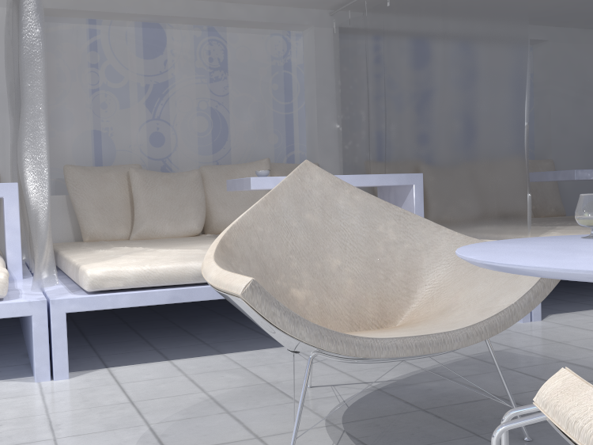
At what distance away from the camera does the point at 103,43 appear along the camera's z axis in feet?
15.5

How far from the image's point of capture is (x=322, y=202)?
223 cm

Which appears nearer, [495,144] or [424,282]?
[424,282]

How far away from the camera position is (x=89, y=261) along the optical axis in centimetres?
289

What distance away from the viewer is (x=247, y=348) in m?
2.98

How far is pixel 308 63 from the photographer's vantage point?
525 centimetres

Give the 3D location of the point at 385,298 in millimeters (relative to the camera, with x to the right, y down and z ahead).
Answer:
(265, 228, 2102)

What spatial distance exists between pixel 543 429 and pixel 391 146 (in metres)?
2.79

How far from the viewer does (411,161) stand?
14.1 feet

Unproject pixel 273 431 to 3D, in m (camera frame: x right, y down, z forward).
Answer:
(-0.06, 0.57, 1.91)

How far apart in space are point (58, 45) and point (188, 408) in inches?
129

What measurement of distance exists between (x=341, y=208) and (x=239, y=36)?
3.22 m

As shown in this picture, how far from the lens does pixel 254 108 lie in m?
5.18

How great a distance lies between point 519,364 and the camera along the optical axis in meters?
2.59

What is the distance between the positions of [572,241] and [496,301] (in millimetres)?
453

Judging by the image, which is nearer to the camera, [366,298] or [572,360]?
[366,298]

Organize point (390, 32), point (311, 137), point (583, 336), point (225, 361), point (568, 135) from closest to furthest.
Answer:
1. point (225, 361)
2. point (583, 336)
3. point (390, 32)
4. point (311, 137)
5. point (568, 135)

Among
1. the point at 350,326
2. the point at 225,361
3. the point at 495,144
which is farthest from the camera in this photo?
the point at 495,144

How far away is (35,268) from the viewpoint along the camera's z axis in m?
2.49

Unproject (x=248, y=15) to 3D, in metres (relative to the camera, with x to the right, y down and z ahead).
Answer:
(-0.34, -1.45, 4.94)

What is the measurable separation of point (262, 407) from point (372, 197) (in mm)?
744

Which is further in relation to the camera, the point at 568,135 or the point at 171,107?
the point at 568,135

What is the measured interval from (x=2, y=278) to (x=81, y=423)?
29.0 inches
